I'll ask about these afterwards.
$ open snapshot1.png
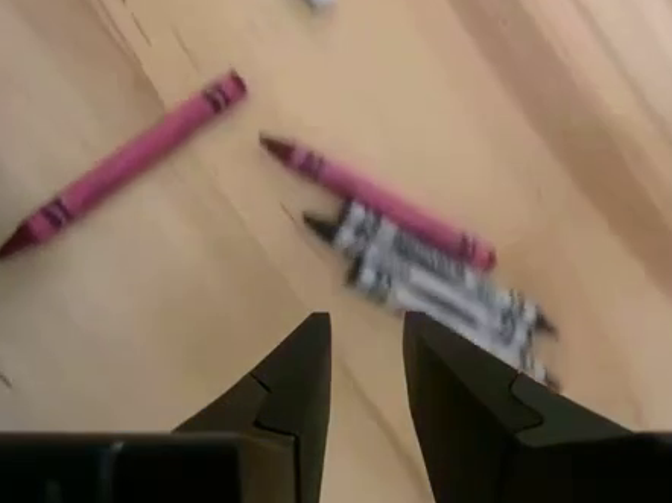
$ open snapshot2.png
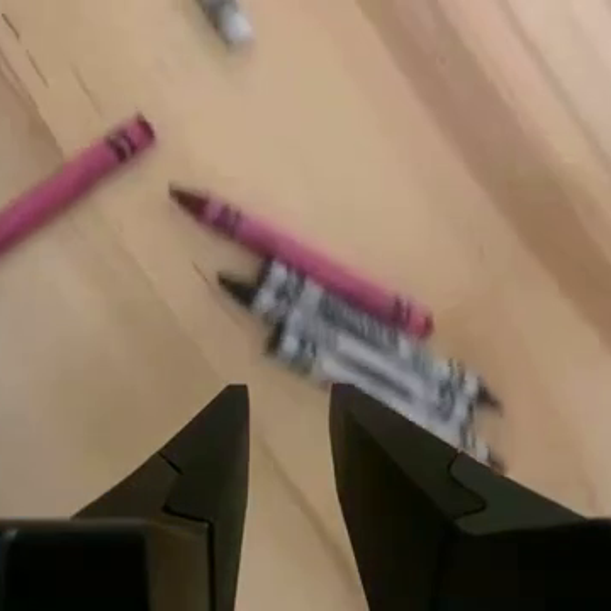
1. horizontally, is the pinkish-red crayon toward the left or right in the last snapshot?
Left.
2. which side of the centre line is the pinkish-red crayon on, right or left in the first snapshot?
Left.
